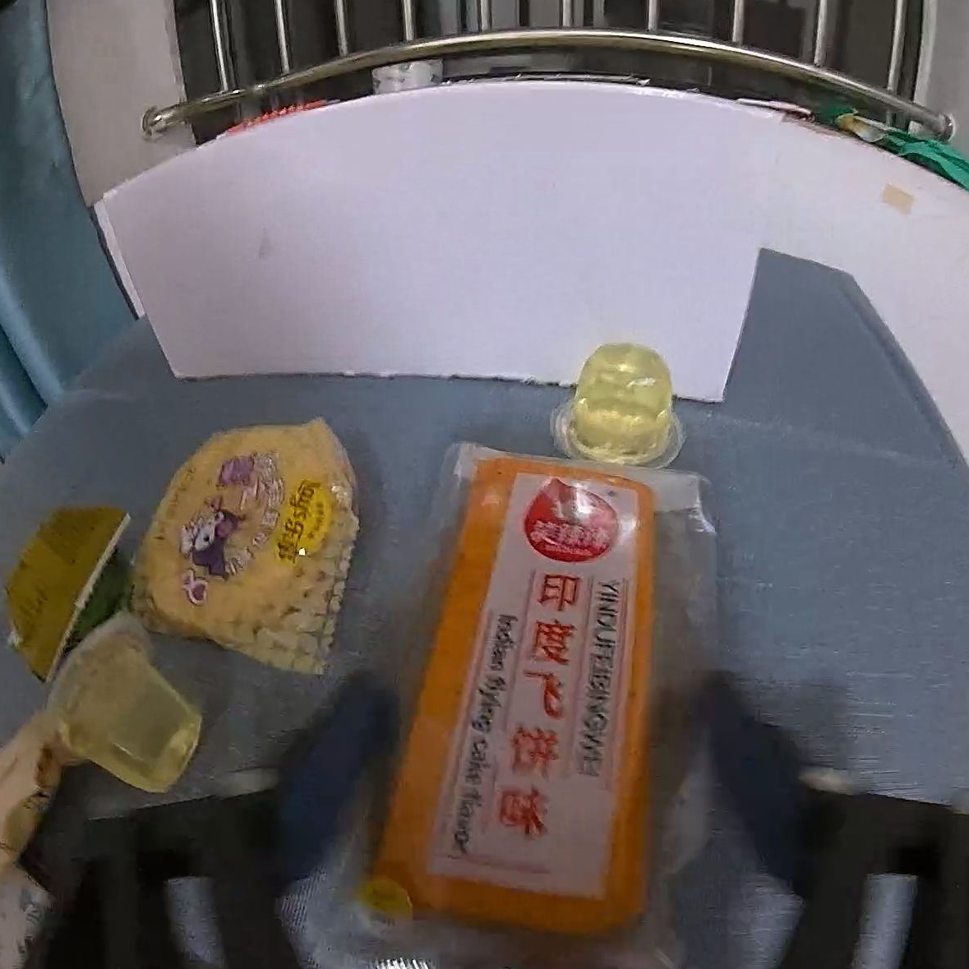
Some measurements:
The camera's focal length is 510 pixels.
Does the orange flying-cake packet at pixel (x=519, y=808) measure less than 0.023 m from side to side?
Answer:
No
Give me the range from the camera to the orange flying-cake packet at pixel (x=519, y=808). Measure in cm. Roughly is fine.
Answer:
~9 cm
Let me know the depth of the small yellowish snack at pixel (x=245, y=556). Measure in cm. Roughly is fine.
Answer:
~13 cm
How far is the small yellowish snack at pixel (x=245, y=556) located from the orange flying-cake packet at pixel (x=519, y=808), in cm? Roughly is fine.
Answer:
~10 cm
